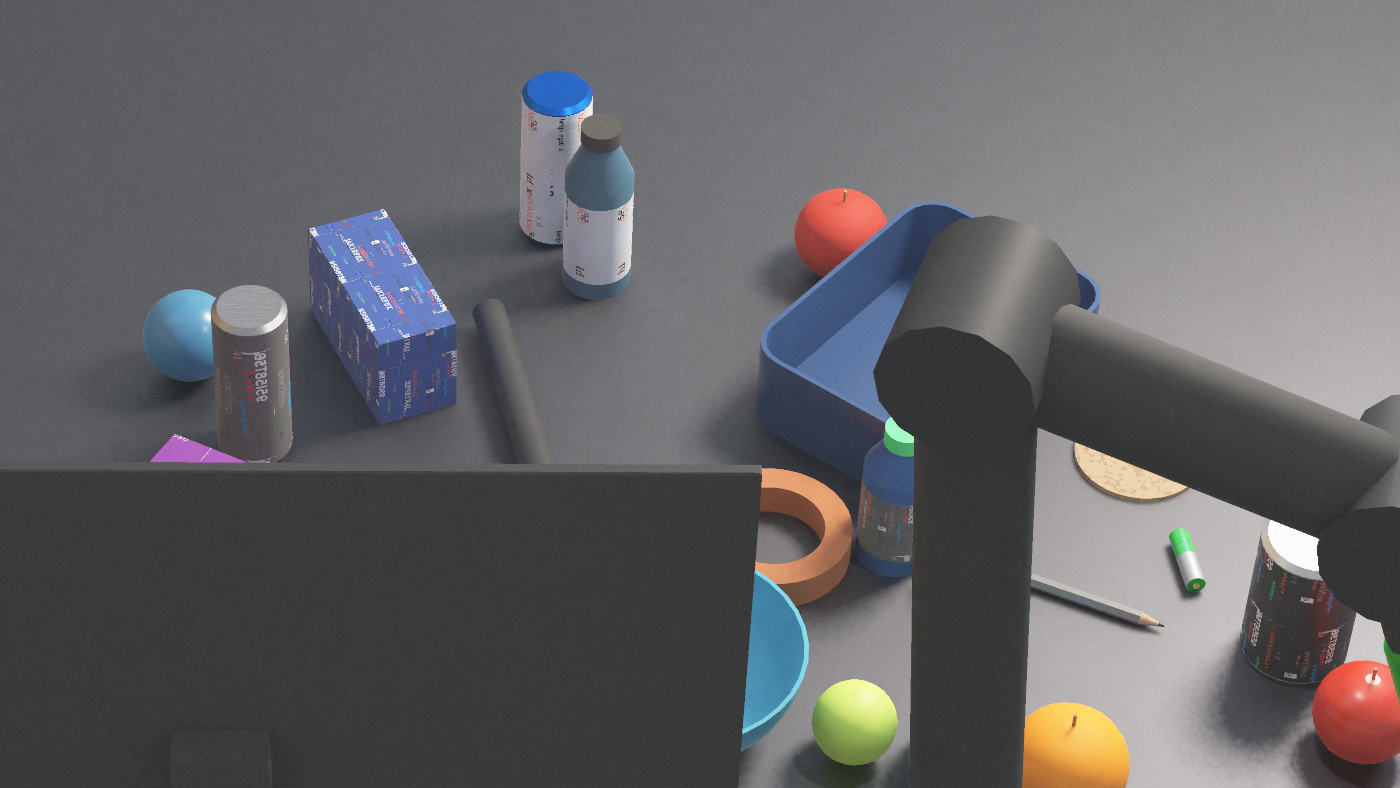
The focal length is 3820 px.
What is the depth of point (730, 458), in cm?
275.7
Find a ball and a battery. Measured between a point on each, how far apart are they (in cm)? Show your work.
Ball: at (854, 722), depth ≈ 250.8 cm
Battery: at (1187, 560), depth ≈ 268.2 cm
Offset in the image plane ≈ 26.0 cm
Depth offset = 268.2 - 250.8 = 17.4 cm
Straight-line distance = sqrt(offset in the image plane^2 + depth offset^2) = sqrt(26.0^2 + 17.4^2) = 31.3 cm
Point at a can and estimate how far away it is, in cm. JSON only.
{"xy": [549, 149], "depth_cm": 285.0}
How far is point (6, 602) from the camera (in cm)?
209.6
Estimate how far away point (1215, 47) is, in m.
3.138
